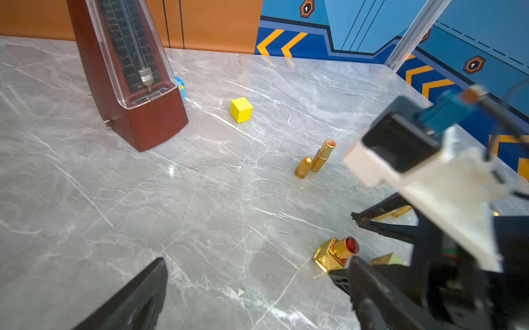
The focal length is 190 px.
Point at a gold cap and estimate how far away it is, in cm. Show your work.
Pixel: (304, 167)
Endpoints: (297, 177), (310, 157)
Size in the image = √((310 − 297)² + (177 − 157)²) = 24 px
Real size ≈ 3.8 cm
Depth = focal length × real size / size in the image = 190 × 3.8 / 24 = 30.1 cm
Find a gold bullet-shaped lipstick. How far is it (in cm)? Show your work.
Pixel: (324, 153)
Endpoints: (311, 170), (332, 140)
Size in the image = √((332 − 311)² + (170 − 140)²) = 37 px
Real size ≈ 5.9 cm
Depth = focal length × real size / size in the image = 190 × 5.9 / 37 = 30.3 cm
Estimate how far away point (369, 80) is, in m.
0.588
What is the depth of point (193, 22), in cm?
46.8
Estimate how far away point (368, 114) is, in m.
0.466
